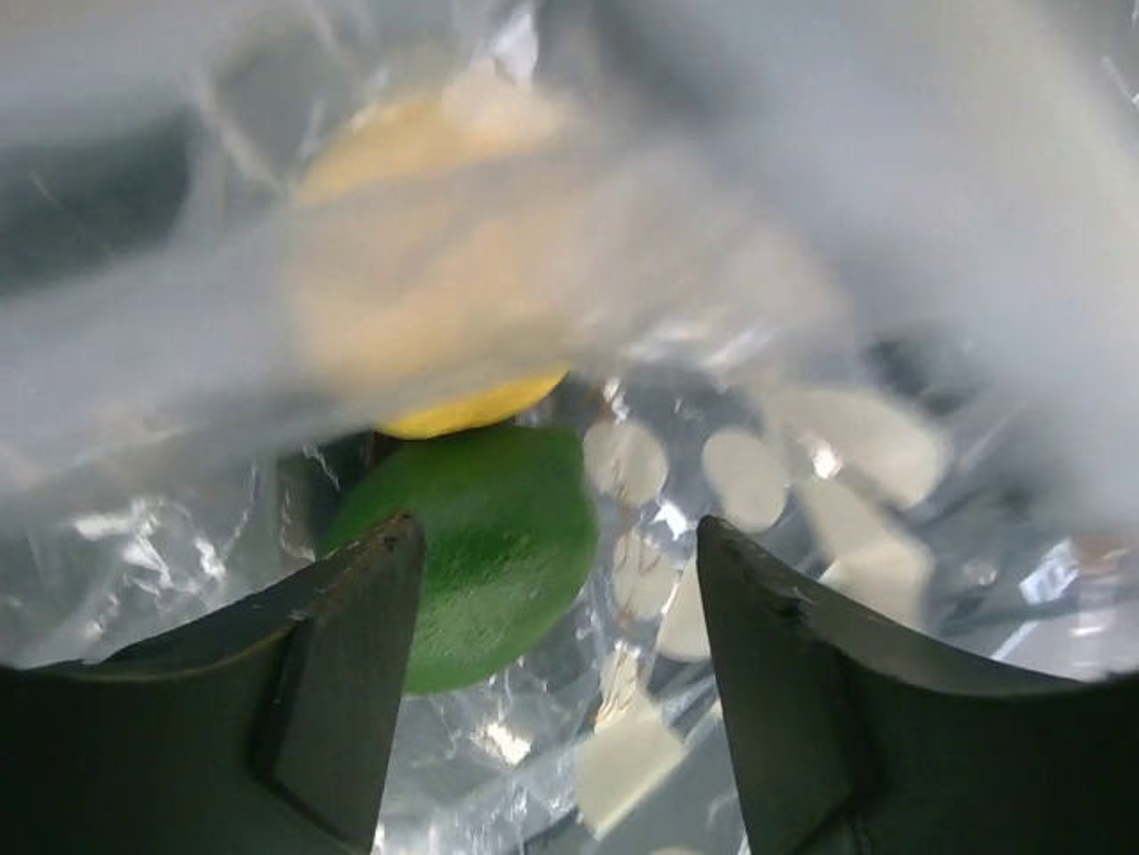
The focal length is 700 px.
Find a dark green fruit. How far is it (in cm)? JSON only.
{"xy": [472, 542], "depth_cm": 18.0}
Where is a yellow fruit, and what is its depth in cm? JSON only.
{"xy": [445, 266], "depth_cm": 20.3}
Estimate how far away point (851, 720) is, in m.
0.070
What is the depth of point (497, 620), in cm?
18.3
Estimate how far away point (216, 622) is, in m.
0.082
